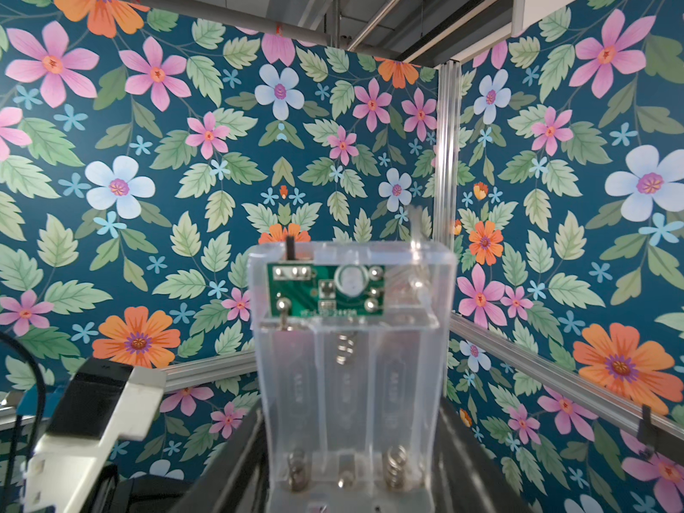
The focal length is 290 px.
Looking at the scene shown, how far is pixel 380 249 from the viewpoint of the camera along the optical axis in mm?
63

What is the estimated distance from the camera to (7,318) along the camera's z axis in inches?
16.12

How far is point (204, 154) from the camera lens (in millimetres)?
474

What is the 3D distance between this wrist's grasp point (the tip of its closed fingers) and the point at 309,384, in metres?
0.035

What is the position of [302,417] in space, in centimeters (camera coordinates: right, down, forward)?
(-1.0, 3.7, 7.2)

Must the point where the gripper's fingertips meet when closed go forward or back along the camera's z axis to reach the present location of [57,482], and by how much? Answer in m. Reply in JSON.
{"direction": "forward", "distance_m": 0.054}

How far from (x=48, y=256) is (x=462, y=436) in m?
0.570

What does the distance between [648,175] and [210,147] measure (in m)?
0.623

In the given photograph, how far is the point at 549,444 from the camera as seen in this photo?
51.3 cm

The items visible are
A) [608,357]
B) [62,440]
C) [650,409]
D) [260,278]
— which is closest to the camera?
[260,278]

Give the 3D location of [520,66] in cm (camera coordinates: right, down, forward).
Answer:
(31.1, -30.8, 49.1)

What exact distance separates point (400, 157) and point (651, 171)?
0.390 meters

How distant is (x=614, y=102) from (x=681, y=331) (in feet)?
0.943

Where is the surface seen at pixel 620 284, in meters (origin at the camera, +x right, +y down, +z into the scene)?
(0.388, 0.037, 0.399)

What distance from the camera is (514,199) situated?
0.526 metres

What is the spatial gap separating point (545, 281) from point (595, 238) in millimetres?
99

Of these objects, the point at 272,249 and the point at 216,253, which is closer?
the point at 272,249

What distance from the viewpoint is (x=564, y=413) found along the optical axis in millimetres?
485

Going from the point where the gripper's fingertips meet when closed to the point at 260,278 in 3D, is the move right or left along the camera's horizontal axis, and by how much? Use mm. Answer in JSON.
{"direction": "left", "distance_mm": 20}

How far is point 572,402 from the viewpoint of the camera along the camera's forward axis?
0.473m

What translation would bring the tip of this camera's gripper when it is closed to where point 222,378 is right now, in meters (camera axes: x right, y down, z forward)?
(-0.228, 0.169, 0.456)

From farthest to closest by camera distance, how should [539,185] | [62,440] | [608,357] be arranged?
1. [539,185]
2. [608,357]
3. [62,440]

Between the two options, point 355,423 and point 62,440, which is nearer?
point 355,423

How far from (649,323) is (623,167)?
19.6 centimetres

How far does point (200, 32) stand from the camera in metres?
0.444

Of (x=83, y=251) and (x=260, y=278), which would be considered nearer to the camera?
(x=260, y=278)

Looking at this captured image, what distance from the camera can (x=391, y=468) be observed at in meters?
0.075
